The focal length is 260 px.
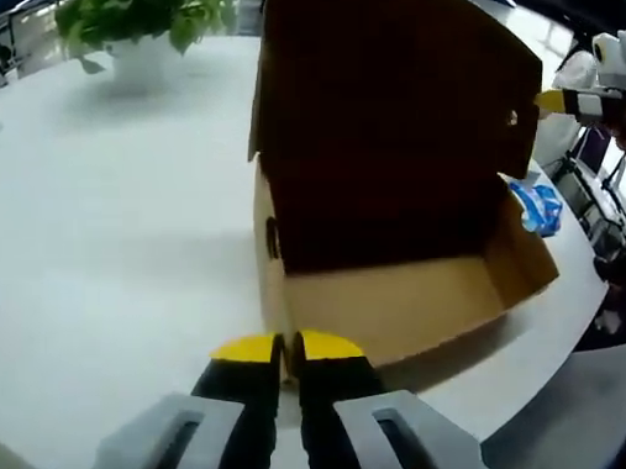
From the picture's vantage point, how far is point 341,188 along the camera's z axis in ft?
0.690

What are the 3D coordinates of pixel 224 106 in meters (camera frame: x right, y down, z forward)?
(-0.148, -0.215, 0.384)

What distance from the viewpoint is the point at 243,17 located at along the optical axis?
2.032 meters

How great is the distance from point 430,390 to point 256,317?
0.555 ft

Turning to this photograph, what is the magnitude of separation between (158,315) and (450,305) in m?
0.260

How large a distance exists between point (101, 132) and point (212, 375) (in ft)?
1.403

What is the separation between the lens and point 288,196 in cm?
20.7

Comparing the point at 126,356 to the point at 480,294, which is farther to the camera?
the point at 480,294

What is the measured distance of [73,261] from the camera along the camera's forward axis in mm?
175

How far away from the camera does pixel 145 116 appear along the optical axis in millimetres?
332

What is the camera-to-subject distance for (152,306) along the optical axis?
7.10 inches

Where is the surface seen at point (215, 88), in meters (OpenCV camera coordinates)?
(-0.186, -0.284, 0.425)

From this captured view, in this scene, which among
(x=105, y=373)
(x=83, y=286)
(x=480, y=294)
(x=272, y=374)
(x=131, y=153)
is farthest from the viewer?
(x=131, y=153)

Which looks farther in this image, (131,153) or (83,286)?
(131,153)

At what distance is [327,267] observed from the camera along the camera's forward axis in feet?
0.751

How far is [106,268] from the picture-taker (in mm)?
185

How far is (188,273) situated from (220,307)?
0.043 m

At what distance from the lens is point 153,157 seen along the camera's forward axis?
0.919 feet

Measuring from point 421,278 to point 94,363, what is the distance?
11.86 inches

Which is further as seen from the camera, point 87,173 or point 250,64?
point 250,64

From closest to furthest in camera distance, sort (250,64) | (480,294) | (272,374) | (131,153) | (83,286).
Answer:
(272,374) < (83,286) < (480,294) < (131,153) < (250,64)

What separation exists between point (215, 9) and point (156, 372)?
56.4 centimetres

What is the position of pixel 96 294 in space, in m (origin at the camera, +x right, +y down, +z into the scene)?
(-0.189, 0.058, 0.168)
